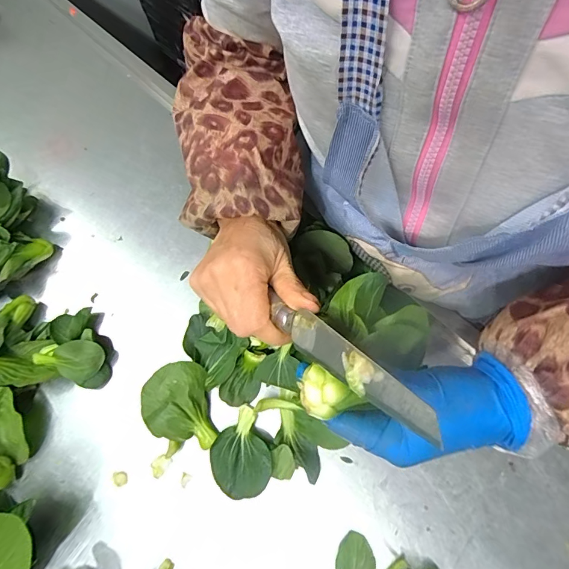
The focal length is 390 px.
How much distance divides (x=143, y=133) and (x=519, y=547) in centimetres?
63.7

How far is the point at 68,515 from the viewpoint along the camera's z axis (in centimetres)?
41.0

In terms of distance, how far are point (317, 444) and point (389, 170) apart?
29.4 centimetres

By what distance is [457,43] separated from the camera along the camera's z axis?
157mm

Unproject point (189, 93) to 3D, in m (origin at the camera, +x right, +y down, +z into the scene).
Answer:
(-0.092, -0.186, 0.355)

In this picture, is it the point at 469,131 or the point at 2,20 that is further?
the point at 2,20

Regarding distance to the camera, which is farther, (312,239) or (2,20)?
(2,20)

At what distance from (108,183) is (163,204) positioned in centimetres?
9.2

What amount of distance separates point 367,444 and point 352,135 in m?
0.190

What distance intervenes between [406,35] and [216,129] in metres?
0.186

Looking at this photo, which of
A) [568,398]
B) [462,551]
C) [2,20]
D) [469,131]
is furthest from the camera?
[2,20]

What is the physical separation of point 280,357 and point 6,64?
2.786ft

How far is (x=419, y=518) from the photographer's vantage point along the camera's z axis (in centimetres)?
39.7

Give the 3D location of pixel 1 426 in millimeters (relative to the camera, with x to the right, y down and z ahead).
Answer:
(-296, 145, 414)

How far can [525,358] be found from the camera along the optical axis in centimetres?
25.0

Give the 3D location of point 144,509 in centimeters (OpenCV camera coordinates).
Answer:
(-14.0, 21.9, 40.8)

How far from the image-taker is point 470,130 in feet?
0.619

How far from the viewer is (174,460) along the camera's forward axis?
16.39 inches

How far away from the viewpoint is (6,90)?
733mm

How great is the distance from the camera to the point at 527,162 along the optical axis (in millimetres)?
189

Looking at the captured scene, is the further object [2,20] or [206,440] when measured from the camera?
[2,20]

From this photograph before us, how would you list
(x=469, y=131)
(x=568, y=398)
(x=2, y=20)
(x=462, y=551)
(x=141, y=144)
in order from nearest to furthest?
(x=469, y=131), (x=568, y=398), (x=462, y=551), (x=141, y=144), (x=2, y=20)

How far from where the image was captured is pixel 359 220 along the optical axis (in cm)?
37.1
